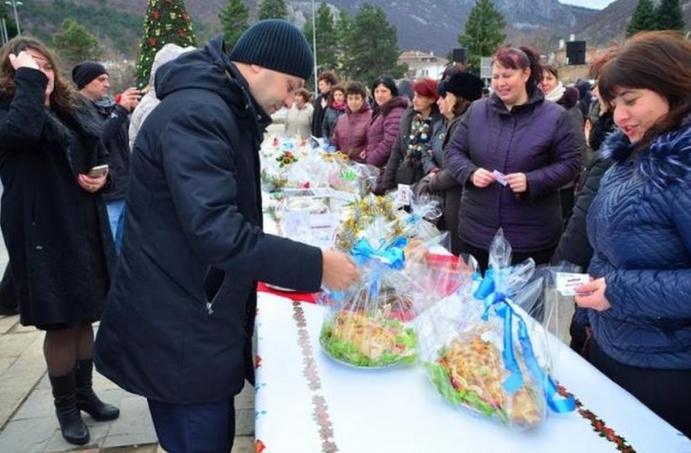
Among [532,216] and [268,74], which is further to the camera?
[532,216]

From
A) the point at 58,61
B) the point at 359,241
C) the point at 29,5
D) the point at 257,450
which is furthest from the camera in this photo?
the point at 29,5

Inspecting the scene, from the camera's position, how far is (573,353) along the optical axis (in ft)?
5.01

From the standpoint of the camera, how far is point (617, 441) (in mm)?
1144

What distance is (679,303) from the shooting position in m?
1.22

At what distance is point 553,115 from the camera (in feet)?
8.17

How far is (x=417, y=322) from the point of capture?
1.49m

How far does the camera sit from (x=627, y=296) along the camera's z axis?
4.22 ft

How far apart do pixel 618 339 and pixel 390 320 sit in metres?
0.59

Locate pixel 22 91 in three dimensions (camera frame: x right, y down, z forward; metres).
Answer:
(-1.17, -0.49, 2.00)

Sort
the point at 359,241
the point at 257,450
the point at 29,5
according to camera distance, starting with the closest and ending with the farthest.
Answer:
the point at 257,450, the point at 359,241, the point at 29,5

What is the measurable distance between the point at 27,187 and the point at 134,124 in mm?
1927

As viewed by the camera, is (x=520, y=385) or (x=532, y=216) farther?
(x=532, y=216)

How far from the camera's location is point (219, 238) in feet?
3.81

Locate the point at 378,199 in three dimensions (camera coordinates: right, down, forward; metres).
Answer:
(0.14, -0.12, 2.36)

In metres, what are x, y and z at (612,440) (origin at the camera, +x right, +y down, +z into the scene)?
(0.55, 0.44, 1.15)

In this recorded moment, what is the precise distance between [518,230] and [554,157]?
37 centimetres

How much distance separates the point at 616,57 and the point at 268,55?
0.86 m

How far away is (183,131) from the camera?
118 cm

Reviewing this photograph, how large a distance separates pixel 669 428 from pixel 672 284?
0.31 meters

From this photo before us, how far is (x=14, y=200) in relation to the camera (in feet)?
6.94

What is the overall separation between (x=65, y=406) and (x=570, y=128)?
253 cm

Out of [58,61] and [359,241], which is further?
[58,61]
